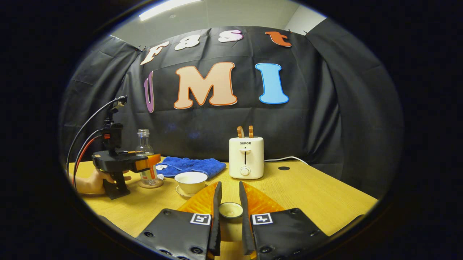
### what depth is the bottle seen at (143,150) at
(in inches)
~10.7 in

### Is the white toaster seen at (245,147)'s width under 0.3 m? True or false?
True

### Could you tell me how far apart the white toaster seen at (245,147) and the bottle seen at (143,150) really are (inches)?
~13.1 in

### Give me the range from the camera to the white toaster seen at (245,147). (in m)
~0.385 m

